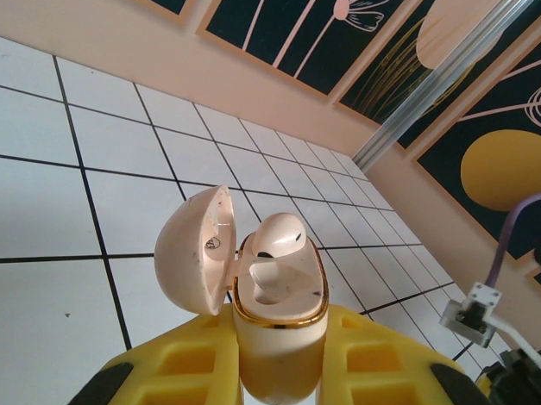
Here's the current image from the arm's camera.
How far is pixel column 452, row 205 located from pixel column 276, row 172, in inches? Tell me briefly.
Around 18.8 inches.
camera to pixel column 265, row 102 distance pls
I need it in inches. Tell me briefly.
About 25.0 inches from the camera.
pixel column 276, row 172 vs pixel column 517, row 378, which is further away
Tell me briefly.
Probably pixel column 276, row 172.
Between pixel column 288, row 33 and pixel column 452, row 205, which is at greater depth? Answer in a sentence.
I'd go with pixel column 452, row 205.
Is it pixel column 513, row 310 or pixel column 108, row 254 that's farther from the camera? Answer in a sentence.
Pixel column 513, row 310 is further away.
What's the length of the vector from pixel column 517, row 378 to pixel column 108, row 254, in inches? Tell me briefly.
Close to 13.4 inches.
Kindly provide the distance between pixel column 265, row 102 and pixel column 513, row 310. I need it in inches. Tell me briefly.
About 25.9 inches.
